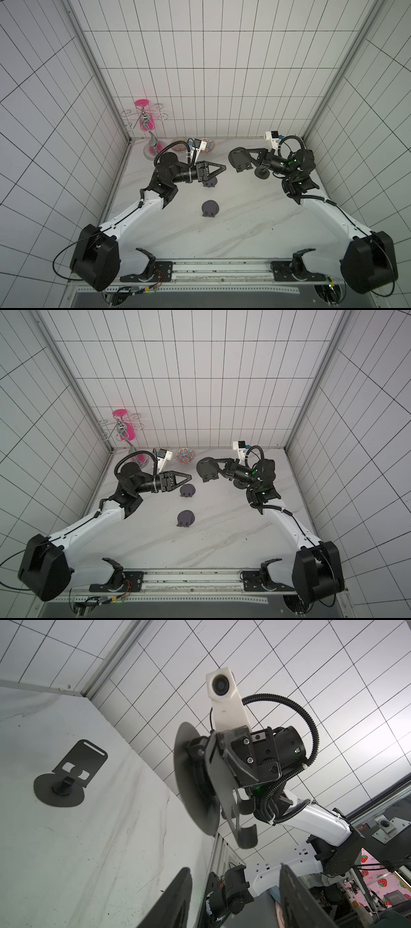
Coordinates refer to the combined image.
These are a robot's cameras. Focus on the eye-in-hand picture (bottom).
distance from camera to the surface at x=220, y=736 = 144 millimetres
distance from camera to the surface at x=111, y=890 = 365 millimetres
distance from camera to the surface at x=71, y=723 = 559 millimetres
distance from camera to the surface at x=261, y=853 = 756 millimetres
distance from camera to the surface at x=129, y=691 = 691 millimetres
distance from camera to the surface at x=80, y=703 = 638 millimetres
